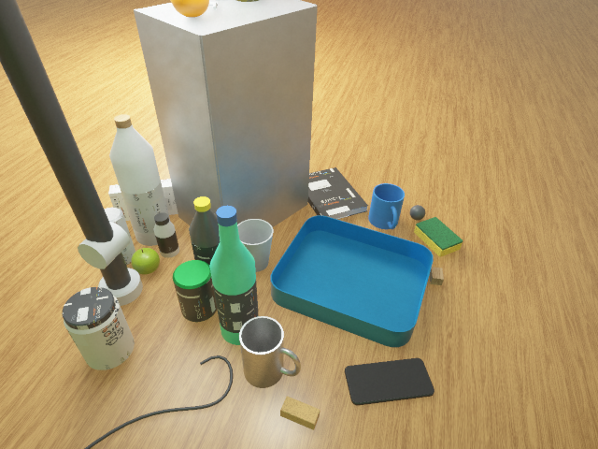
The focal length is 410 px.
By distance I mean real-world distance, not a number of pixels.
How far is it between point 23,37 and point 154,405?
23.17 inches

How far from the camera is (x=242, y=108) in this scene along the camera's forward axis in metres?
0.788

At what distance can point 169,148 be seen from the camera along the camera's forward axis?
0.920 meters

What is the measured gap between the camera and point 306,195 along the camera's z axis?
1.102 meters

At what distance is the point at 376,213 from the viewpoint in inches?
41.02

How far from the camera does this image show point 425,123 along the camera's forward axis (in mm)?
1502

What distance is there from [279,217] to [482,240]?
51.2cm

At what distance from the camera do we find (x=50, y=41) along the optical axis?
2.058 m

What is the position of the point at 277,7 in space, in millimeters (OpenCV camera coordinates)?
(-40, -410, 785)

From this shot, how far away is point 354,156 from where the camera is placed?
4.327ft

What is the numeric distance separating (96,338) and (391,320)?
0.549 metres

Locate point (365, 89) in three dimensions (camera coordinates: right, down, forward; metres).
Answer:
(0.276, -0.559, 1.714)

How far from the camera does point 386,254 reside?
98.7cm

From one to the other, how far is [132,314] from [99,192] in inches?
18.15

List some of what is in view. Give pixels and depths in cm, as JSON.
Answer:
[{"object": "bottle", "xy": [233, 278], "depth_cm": 67.4}, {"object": "phone", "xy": [388, 381], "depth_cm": 74.0}]

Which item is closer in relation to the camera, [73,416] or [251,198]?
[73,416]

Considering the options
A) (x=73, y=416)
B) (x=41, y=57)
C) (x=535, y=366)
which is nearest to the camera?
(x=73, y=416)

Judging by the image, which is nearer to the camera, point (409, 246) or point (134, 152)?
point (134, 152)
